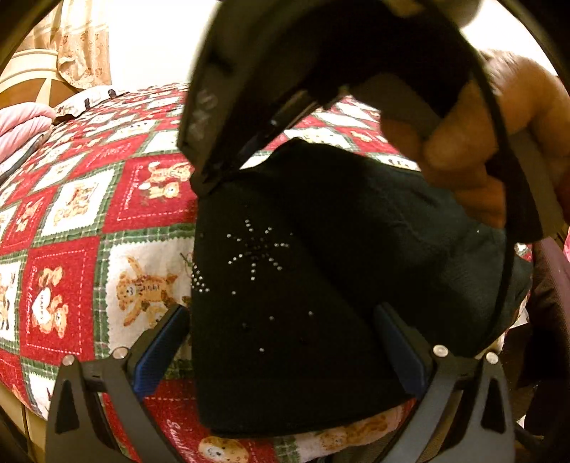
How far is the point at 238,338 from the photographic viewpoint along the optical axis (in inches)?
3.31

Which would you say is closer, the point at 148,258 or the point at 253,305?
the point at 253,305

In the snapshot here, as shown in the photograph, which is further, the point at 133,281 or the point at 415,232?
the point at 415,232

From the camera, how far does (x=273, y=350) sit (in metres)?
0.08

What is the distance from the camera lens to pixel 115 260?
11.0 centimetres

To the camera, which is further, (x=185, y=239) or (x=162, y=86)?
(x=162, y=86)

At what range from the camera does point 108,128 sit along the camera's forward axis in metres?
0.28

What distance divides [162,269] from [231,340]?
0.202 ft

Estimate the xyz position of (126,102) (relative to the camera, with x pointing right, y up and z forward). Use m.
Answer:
(-0.566, 0.522, 0.529)

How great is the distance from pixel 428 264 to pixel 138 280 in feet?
0.58

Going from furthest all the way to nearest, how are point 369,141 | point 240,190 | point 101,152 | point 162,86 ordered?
1. point 162,86
2. point 369,141
3. point 101,152
4. point 240,190

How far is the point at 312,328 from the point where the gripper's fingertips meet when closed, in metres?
0.04

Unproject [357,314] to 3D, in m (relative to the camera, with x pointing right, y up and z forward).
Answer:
(0.039, -0.036, 0.100)

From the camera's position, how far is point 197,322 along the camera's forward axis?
8.8 centimetres

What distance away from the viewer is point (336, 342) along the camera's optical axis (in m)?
0.09

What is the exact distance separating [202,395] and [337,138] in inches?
11.96

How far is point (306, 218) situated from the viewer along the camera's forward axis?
12.7cm

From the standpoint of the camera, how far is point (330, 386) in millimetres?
74

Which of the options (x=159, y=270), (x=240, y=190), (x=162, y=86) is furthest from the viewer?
(x=162, y=86)

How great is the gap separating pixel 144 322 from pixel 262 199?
0.10m

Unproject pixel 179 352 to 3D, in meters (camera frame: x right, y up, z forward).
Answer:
(-0.049, -0.054, 0.090)

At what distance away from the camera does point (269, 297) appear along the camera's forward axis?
9.6 centimetres

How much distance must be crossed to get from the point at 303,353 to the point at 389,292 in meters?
0.06

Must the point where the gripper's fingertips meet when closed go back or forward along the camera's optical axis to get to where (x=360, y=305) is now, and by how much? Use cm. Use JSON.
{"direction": "back", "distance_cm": 2.6}

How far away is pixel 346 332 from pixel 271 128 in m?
0.12

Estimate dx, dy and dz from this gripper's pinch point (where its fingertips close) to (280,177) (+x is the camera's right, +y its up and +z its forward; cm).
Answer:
(0.1, 7.9, 1.2)

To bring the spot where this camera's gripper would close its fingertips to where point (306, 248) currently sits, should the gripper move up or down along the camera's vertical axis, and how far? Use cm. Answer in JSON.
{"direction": "up", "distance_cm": 3.2}
